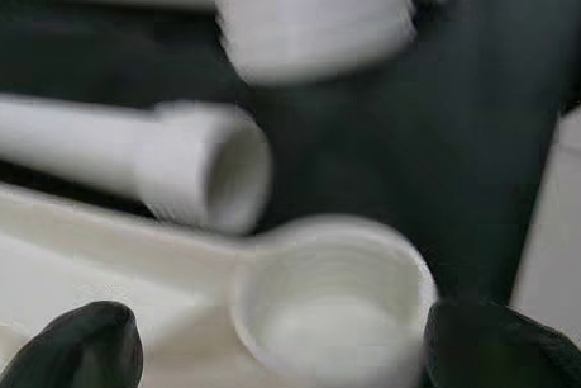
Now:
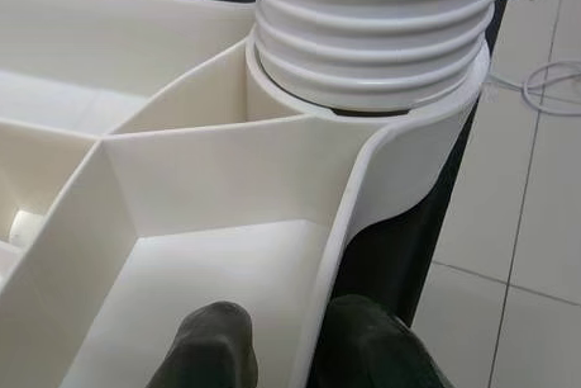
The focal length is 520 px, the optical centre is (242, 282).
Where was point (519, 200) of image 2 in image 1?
out of view
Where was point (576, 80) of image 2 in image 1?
out of view
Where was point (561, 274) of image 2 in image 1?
out of view
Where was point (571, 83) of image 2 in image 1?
out of view
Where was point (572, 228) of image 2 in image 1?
out of view
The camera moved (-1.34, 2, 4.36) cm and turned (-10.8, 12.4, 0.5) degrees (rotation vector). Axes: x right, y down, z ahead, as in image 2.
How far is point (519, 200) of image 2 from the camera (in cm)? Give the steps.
Match in image 1: out of view, so can't triangulate
Depth by eye ≈ 99.9 cm
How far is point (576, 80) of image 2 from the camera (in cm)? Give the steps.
Match in image 1: out of view, so can't triangulate
Depth by eye ≈ 113.1 cm
